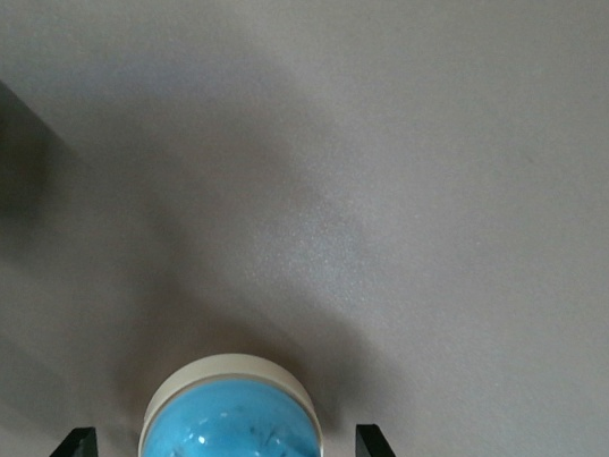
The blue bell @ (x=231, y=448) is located 0.043 meters from the end effector's fingertips.
